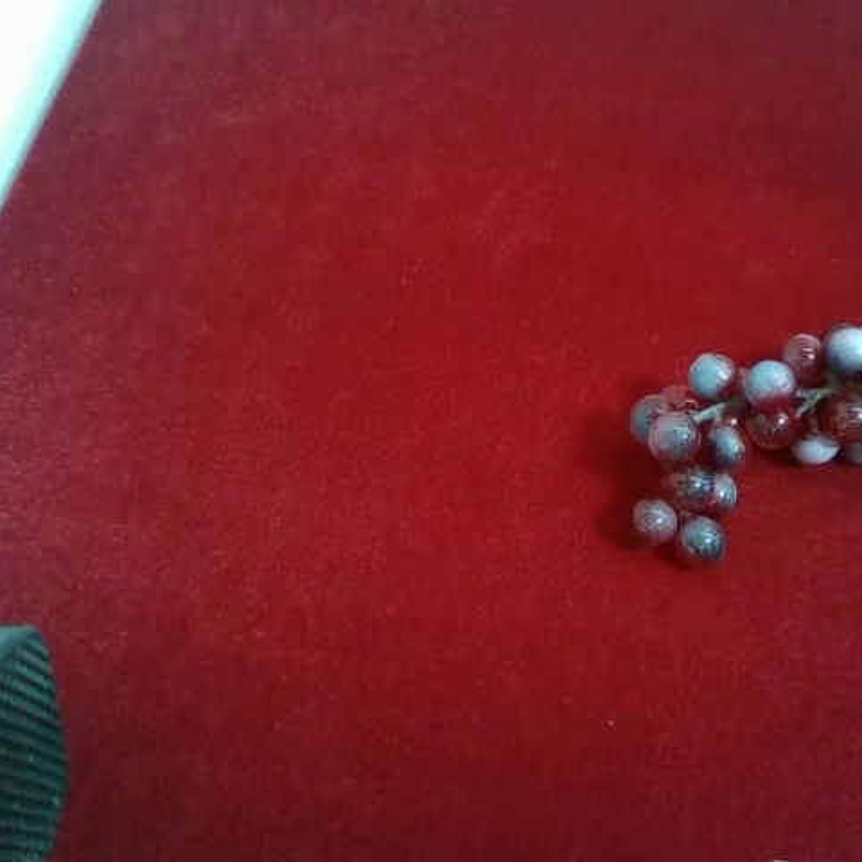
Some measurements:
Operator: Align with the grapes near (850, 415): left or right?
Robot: Right
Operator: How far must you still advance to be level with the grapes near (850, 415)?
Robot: Approximately 10.4 in
